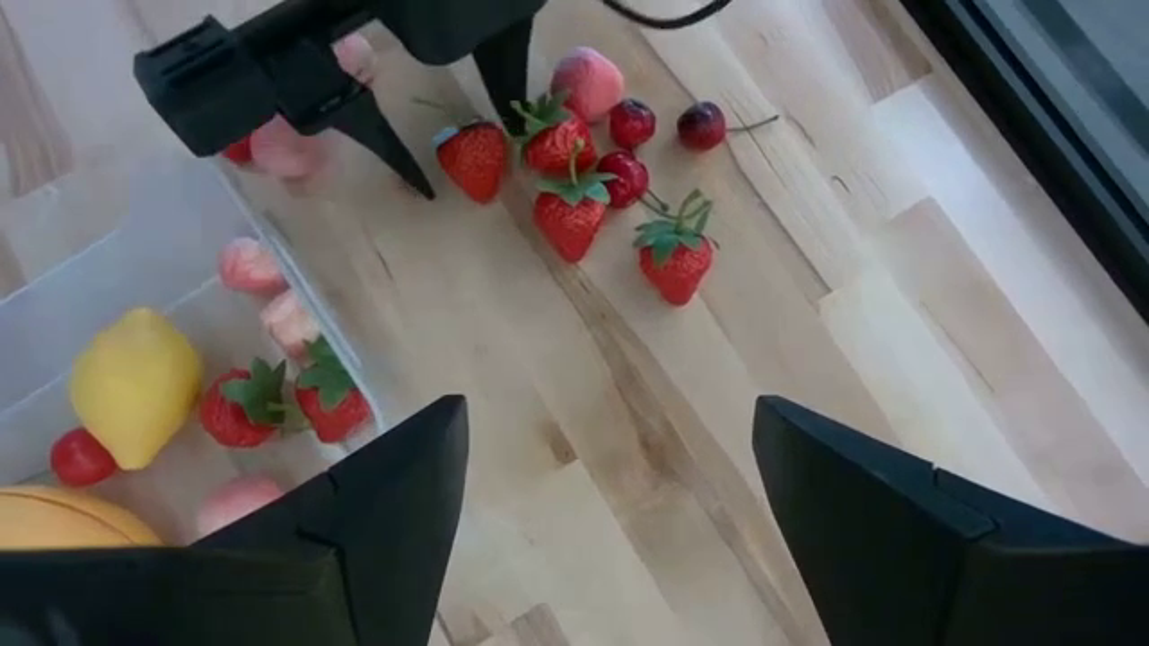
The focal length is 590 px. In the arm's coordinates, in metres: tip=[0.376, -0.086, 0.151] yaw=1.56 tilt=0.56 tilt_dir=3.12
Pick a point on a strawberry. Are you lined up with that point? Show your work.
Strawberry: pixel (241, 404)
Spot straight below the gripper: (593, 430)
Offset right in the image ≈ -0.141 m
Offset up in the image ≈ 0.009 m
Image right, in the arm's axes = (cos(yaw), sin(yaw)) = (cos(1.56), sin(1.56)) = (0.011, 1.000)
Image up, in the arm's axes = (-sin(yaw), cos(yaw)) = (-1.000, 0.011)
Move = offset right × image right + offset up × image up = -0.141 × (0.011, 1.000) + 0.009 × (-1.000, 0.011) = (-0.011, -0.141) m
New position = tip + move = (0.376, -0.086) + (-0.011, -0.141) = (0.365, -0.227) m
Length of the move = √((-0.011)² + (-0.141)²) = 0.141 m
Lined up (within 0.02 m)? 0.141 ≥ 0.02, so no
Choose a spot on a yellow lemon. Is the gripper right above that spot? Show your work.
Yellow lemon: pixel (137, 370)
Spot straight below the gripper: (593, 430)
Offset right in the image ≈ -0.178 m
Offset up in the image ≈ 0.022 m
Image right, in the arm's axes = (cos(yaw), sin(yaw)) = (cos(1.56), sin(1.56)) = (0.011, 1.000)
Image up, in the arm's axes = (-sin(yaw), cos(yaw)) = (-1.000, 0.011)
Move = offset right × image right + offset up × image up = -0.178 × (0.011, 1.000) + 0.022 × (-1.000, 0.011) = (-0.024, -0.178) m
New position = tip + move = (0.376, -0.086) + (-0.024, -0.178) = (0.352, -0.264) m
Length of the move = √((-0.024)² + (-0.178)²) = 0.180 m
Lined up (within 0.02 m)? 0.180 ≥ 0.02, so no
